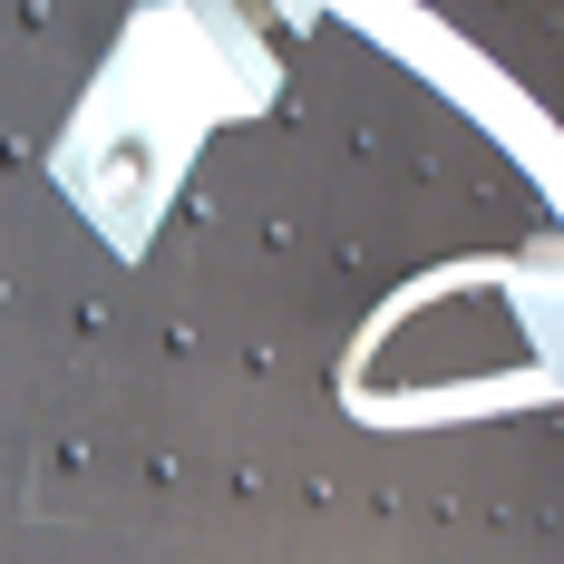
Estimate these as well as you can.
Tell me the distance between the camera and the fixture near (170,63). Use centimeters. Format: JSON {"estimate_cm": 24.4}
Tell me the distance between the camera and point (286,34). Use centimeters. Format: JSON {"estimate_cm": 27.0}
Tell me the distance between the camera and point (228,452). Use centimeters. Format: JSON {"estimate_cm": 26.4}
